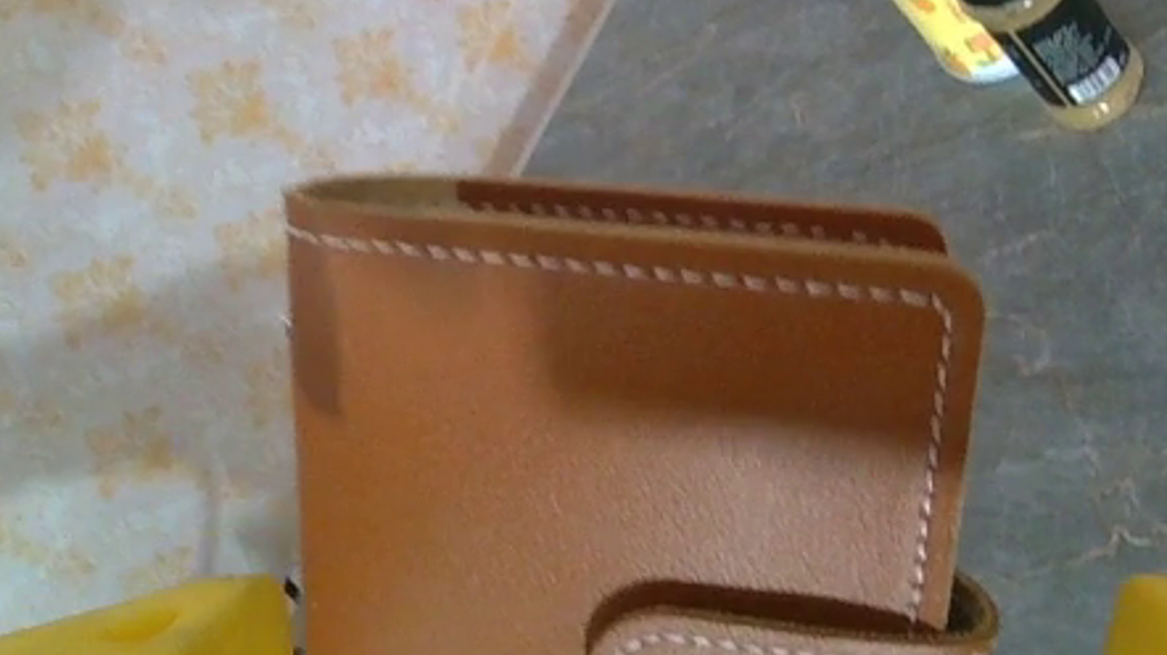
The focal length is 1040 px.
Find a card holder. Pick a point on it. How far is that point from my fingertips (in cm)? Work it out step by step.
Where the fingertips would meet: at (701, 625), depth ~ 9.3 cm
Card holder: at (634, 458), depth ~ 11.0 cm
Forward = object depth - fingertip depth = 11.0 - 9.3 = 1.7 cm
Right of the fingertips ~ -0.7 cm
Down from the fingertips ~ -1.2 cm
Total distance = sqrt(forward**2 + right**2 + down**2) = sqrt(1.7**2 + (-0.7)**2 + (-1.2)**2) = 2.2 cm
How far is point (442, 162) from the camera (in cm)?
73.9
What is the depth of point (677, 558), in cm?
11.3
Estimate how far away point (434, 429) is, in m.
0.11
